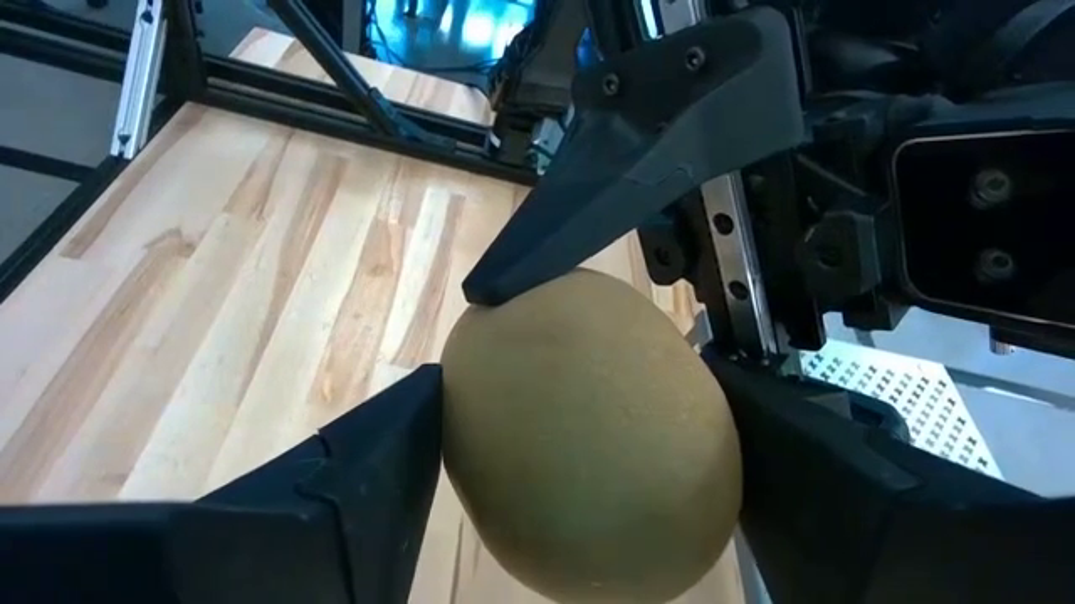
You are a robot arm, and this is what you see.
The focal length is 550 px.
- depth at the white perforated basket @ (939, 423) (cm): 39.4
